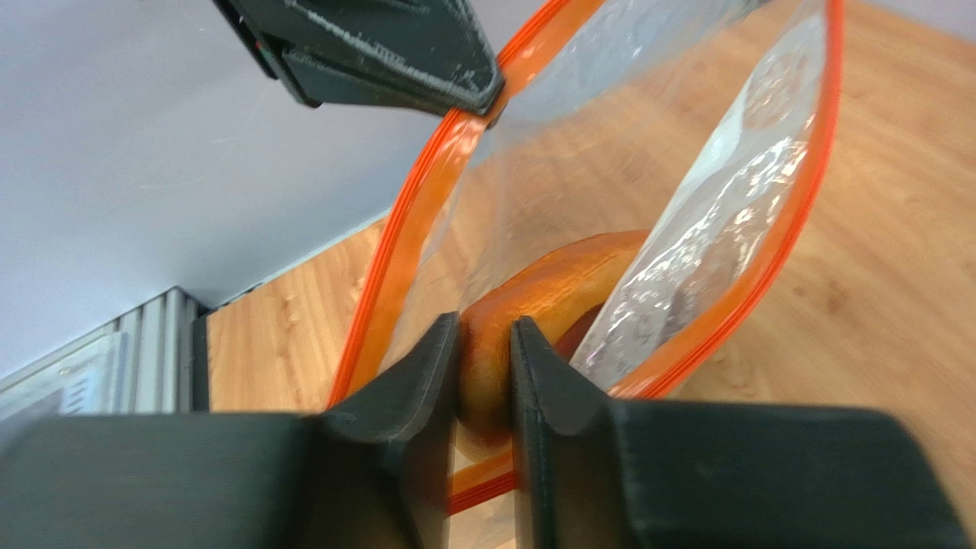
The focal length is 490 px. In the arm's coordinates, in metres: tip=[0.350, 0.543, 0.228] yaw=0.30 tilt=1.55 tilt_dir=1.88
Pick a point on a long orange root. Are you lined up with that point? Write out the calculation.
Long orange root: pixel (549, 286)
Spot straight below the gripper: (479, 329)
Error right in the image ≈ 0.023 m
Error up in the image ≈ 0.009 m
Image right, in the arm's axes = (cos(yaw), sin(yaw)) = (cos(0.30), sin(0.30)) = (0.955, 0.296)
Image up, in the arm's axes = (-sin(yaw), cos(yaw)) = (-0.296, 0.955)
Move = error right × image right + error up × image up = 0.023 × (0.955, 0.296) + 0.009 × (-0.296, 0.955) = (0.019, 0.015) m
Target = tip + move = (0.350, 0.543) + (0.019, 0.015) = (0.369, 0.558) m
Distance to move = √(0.019² + 0.015²) = 0.024 m
Lined up (within 0.02 m)? 0.024 ≥ 0.02, so no
